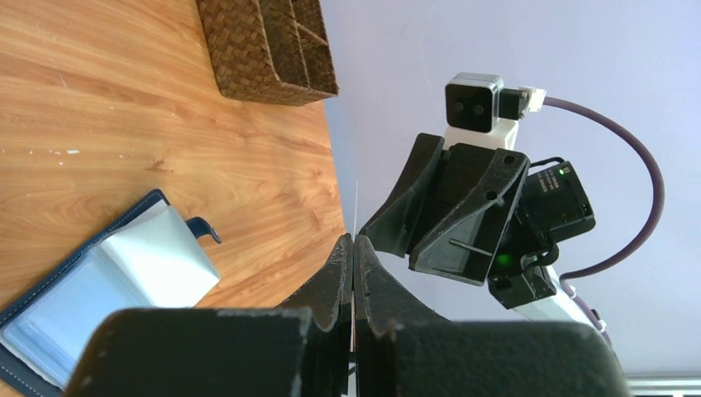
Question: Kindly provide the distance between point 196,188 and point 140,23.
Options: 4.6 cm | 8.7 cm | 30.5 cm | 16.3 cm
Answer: 16.3 cm

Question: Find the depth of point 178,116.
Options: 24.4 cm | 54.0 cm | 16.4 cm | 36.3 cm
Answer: 36.3 cm

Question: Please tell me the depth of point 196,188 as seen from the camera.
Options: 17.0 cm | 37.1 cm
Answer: 37.1 cm

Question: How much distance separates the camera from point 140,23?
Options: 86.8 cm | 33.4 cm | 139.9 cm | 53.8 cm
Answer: 33.4 cm

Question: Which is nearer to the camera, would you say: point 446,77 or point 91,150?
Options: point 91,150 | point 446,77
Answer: point 91,150

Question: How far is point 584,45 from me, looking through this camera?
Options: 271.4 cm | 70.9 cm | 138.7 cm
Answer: 70.9 cm

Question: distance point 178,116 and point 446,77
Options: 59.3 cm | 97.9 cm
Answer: 59.3 cm

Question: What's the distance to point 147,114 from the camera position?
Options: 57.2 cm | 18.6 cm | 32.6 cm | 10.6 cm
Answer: 32.6 cm

